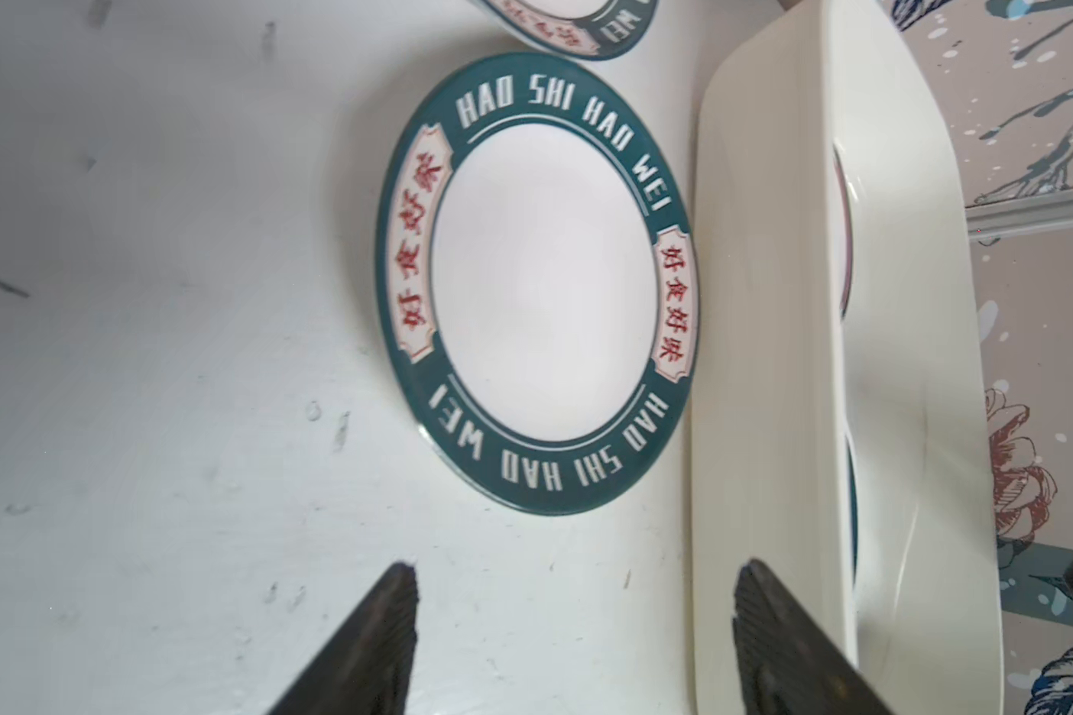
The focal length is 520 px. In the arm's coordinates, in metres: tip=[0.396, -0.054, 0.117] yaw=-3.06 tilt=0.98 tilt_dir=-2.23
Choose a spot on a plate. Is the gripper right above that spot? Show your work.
Plate: at (539, 272)
Spot straight below the gripper: (351, 507)
Gap right in the picture: about 0.073 m
Gap up in the picture: about 0.082 m
Picture right, in the arm's axes = (cos(yaw), sin(yaw)) = (cos(-3.06), sin(-3.06)) = (-0.997, -0.082)
Picture up, in the arm's axes = (-sin(yaw), cos(yaw)) = (0.082, -0.997)
Move = gap right * picture right + gap up * picture up = 0.073 * (-0.997, -0.082) + 0.082 * (0.082, -0.997) = (-0.066, -0.088) m
Target = tip + move = (0.396, -0.054) + (-0.066, -0.088) = (0.330, -0.142) m
Length of the move = sqrt((-0.066)^2 + (-0.088)^2) = 0.110 m
Lined up (within 0.02 m)? 0.110 >= 0.02, so no
